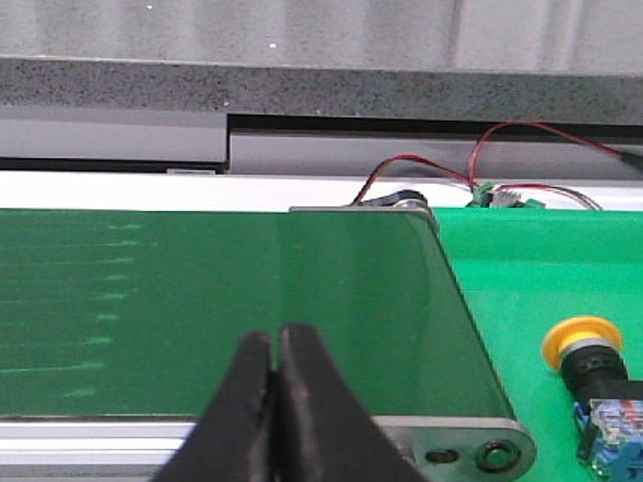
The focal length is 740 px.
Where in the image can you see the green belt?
(142,308)

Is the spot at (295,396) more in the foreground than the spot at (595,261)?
Yes

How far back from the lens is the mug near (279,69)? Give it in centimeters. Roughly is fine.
Not in view

